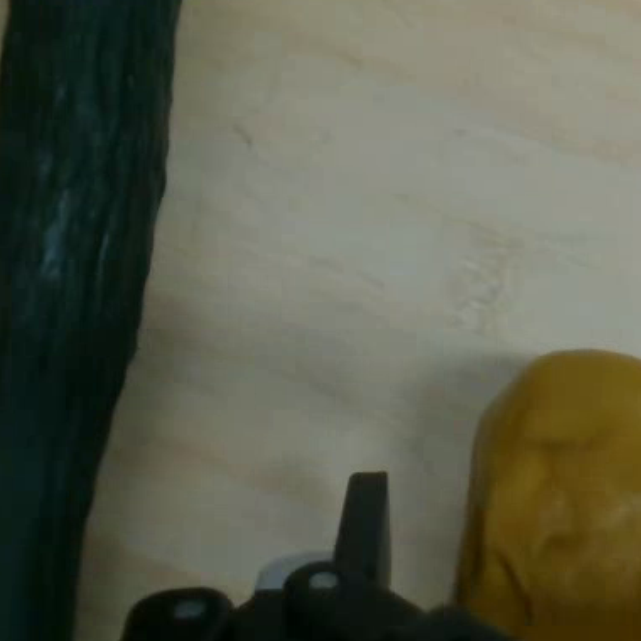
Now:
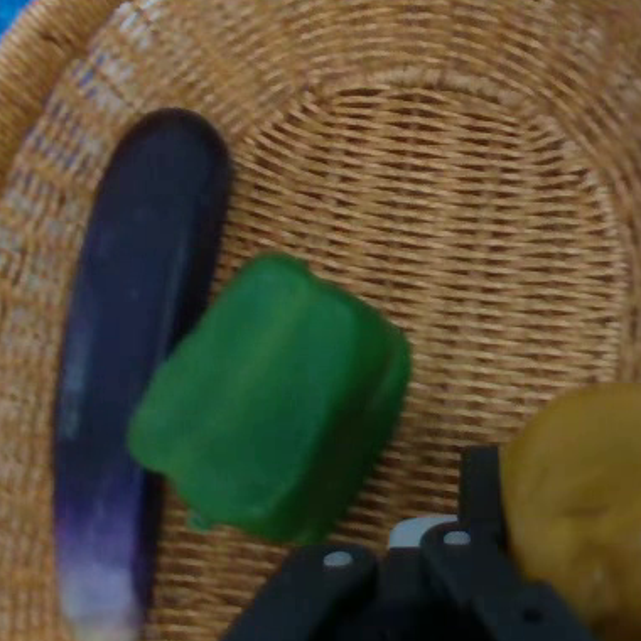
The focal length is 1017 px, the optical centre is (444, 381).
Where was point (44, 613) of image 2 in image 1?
out of view
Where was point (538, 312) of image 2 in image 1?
out of view
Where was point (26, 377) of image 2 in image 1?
out of view
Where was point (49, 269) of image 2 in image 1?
out of view
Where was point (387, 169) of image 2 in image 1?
out of view
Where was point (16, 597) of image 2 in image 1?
out of view
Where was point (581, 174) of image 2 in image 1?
out of view
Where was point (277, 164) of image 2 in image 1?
out of view
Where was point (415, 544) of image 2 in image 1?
on the gripper
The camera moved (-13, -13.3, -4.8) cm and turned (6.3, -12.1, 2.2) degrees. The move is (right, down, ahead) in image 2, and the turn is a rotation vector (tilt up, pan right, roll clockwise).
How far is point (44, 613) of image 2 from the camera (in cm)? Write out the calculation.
Same point in image 1: out of view, so can't triangulate
Estimated depth ≈ 31.5 cm
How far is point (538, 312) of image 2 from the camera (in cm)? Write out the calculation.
Same point in image 1: out of view, so can't triangulate
Estimated depth ≈ 32.1 cm
